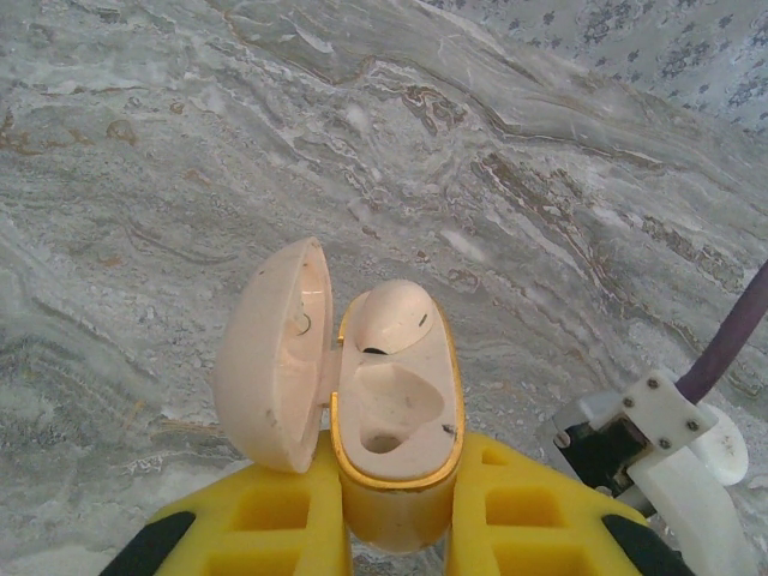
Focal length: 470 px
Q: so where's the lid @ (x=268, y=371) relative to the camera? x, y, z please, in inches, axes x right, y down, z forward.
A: (-0.6, 0.5, 2.6)
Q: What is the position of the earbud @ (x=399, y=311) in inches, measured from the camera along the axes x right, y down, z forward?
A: (0.1, 0.2, 3.3)
